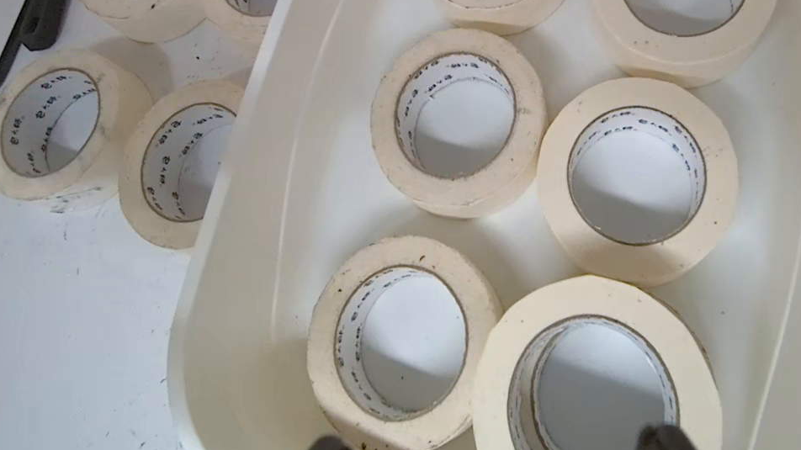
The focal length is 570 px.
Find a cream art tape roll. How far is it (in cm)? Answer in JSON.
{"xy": [639, 160], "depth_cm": 37.6}
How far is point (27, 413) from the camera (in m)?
0.390
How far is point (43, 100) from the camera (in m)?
0.452
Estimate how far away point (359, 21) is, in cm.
42.0
